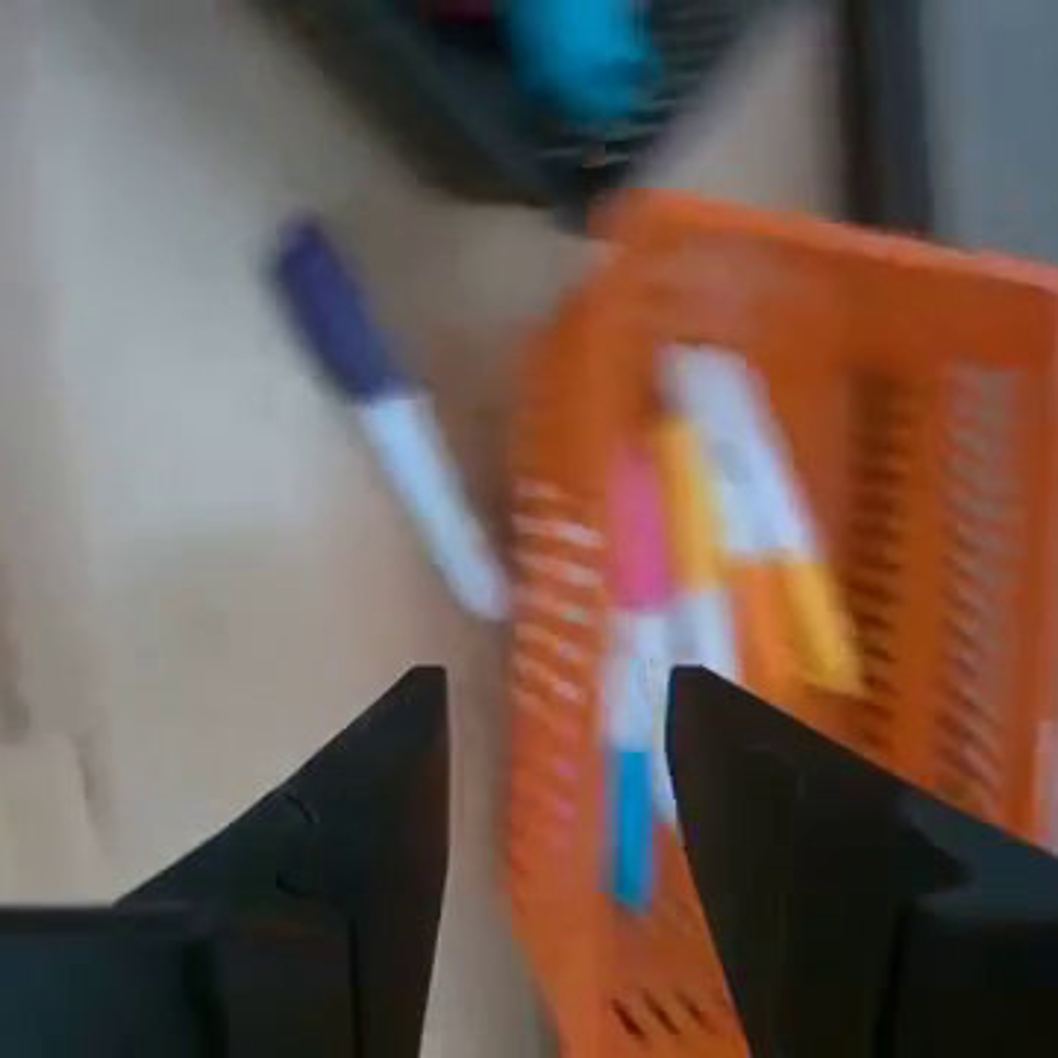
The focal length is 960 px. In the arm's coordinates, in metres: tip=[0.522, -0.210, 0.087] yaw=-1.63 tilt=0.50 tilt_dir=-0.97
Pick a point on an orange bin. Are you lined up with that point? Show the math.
Orange bin: at (912, 339)
Going straight down, the gripper lands at: (340, 600)
Offset right in the image: about 0.122 m
Offset up in the image: about 0.055 m
Image right, in the arm's axes = (cos(yaw), sin(yaw)) = (cos(-1.63), sin(-1.63)) = (-0.059, -0.998)
Image up, in the arm's axes = (-sin(yaw), cos(yaw)) = (0.998, -0.059)
Move = offset right * image right + offset up * image up = 0.122 * (-0.059, -0.998) + 0.055 * (0.998, -0.059) = (0.048, -0.125) m
Target = tip + move = (0.522, -0.210) + (0.048, -0.125) = (0.570, -0.335) m
Length of the move = sqrt(0.048^2 + (-0.125)^2) = 0.134 m
Lined up (within 0.02 m)? 0.134 >= 0.02, so no
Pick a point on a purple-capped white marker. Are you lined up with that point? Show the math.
Purple-capped white marker: at (342, 336)
Going straight down, the gripper lands at: (340, 600)
Offset right in the image: about -0.002 m
Offset up in the image: about 0.051 m
Image right, in the arm's axes = (cos(yaw), sin(yaw)) = (cos(-1.63), sin(-1.63)) = (-0.059, -0.998)
Image up, in the arm's axes = (-sin(yaw), cos(yaw)) = (0.998, -0.059)
Move = offset right * image right + offset up * image up = -0.002 * (-0.059, -0.998) + 0.051 * (0.998, -0.059) = (0.051, -0.001) m
Target = tip + move = (0.522, -0.210) + (0.051, -0.001) = (0.573, -0.211) m
Length of the move = sqrt(0.051^2 + (-0.001)^2) = 0.051 m
Lined up (within 0.02 m)? 0.051 >= 0.02, so no
